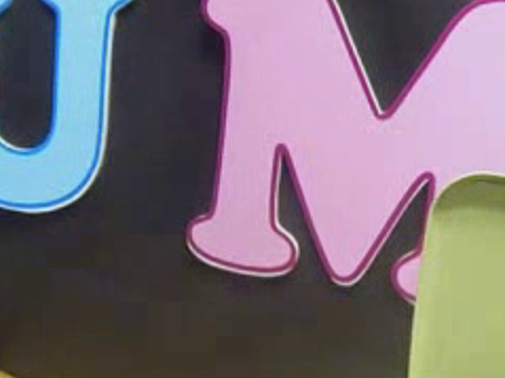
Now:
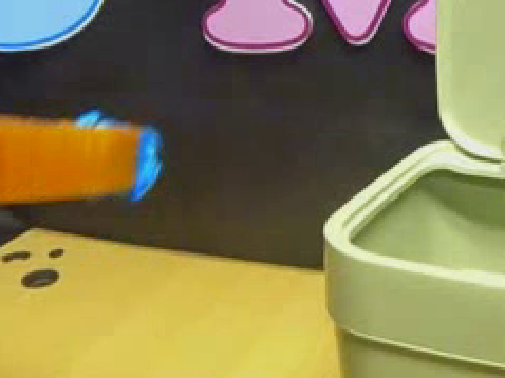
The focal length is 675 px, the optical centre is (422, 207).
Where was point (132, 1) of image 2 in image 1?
[123, 185]
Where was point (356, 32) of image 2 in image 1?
[342, 273]
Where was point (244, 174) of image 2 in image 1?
out of view
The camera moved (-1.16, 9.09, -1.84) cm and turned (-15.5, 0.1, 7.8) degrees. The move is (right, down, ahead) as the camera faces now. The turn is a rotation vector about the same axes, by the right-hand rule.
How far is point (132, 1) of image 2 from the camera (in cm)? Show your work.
In image 1: (123, 185)
Lens distortion: too large to triangulate
Depth ~ 61.8 cm
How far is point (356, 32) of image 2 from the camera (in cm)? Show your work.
In image 1: (342, 273)
Lens distortion: too large to triangulate
Depth ~ 59.7 cm
